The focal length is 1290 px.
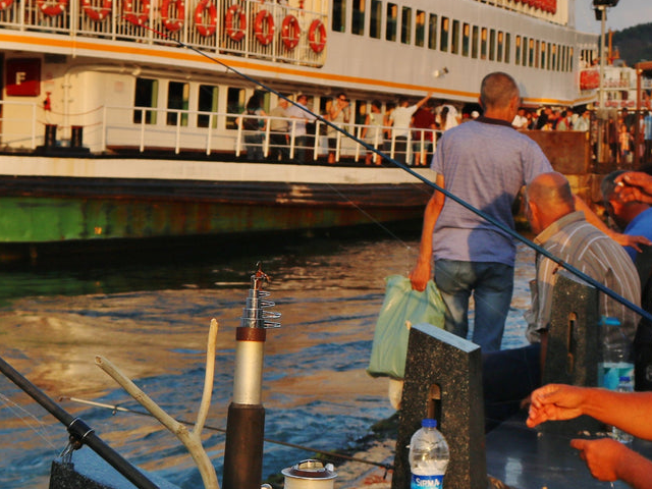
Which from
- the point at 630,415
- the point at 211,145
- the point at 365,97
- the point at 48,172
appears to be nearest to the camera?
the point at 630,415

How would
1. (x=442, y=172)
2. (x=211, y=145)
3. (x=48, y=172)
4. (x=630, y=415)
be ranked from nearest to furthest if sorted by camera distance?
1. (x=630, y=415)
2. (x=442, y=172)
3. (x=48, y=172)
4. (x=211, y=145)

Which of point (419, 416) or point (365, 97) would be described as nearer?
point (419, 416)

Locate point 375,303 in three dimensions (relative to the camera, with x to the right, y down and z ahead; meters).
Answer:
(0.57, 0.68, 15.16)

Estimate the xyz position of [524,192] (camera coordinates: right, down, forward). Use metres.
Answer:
(1.06, -0.28, 7.02)

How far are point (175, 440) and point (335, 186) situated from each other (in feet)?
43.2

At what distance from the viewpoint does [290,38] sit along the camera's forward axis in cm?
2172

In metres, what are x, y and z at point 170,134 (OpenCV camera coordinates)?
(-2.40, -1.69, 19.78)

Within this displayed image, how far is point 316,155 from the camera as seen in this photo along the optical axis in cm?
2062

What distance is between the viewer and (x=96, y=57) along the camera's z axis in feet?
59.0

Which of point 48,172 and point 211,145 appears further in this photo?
point 211,145

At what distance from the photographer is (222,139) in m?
20.9

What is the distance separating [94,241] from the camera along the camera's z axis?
1718 centimetres

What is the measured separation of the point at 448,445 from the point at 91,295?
11.7 m

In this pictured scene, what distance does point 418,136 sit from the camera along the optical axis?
26735 millimetres

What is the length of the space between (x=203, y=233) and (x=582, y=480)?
1369 cm

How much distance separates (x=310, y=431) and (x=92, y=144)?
11.1 metres

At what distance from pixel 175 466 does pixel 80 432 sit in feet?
16.8

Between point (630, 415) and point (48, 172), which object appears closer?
point (630, 415)

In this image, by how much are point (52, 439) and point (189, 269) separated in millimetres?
9735

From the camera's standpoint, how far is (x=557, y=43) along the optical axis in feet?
121

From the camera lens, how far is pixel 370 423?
8.57m

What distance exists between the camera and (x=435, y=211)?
671 cm
